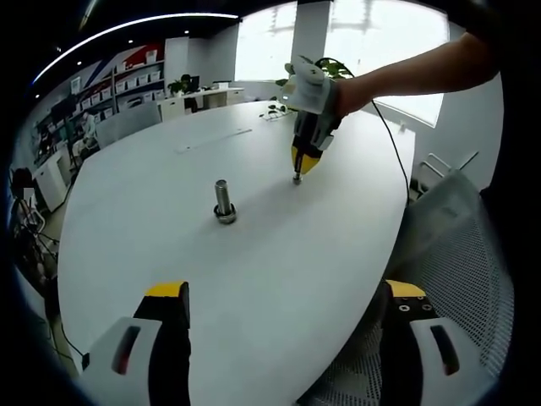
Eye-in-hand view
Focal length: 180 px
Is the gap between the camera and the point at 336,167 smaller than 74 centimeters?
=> Yes
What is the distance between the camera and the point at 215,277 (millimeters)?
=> Approximately 204 millimeters
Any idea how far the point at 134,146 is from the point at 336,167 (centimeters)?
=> Approximately 77.7 centimeters
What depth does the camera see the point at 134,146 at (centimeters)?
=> Approximately 53.2 centimeters
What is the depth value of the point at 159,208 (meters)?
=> Approximately 0.284 meters
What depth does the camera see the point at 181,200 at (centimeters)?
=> Approximately 30.7 centimeters
